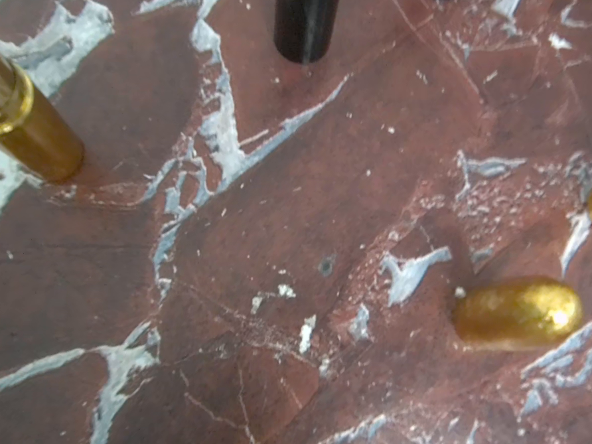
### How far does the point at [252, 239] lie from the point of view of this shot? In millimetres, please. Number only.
144

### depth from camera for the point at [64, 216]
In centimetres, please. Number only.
14.1

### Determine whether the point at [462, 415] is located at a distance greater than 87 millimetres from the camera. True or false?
True

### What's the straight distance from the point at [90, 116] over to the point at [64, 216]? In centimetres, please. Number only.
3.3

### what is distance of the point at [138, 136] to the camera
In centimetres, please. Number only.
15.0

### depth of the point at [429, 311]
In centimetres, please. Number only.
14.3

